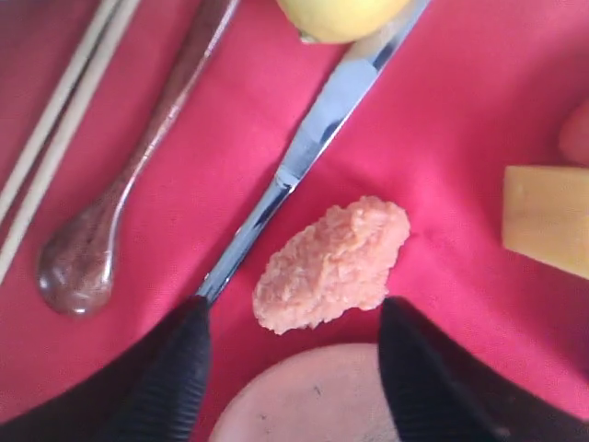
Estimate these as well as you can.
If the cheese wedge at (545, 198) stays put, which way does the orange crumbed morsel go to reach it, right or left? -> right
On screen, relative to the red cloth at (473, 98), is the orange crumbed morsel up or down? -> down
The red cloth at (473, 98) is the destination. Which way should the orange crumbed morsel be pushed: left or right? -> right
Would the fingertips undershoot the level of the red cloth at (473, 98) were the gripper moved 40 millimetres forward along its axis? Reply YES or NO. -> YES
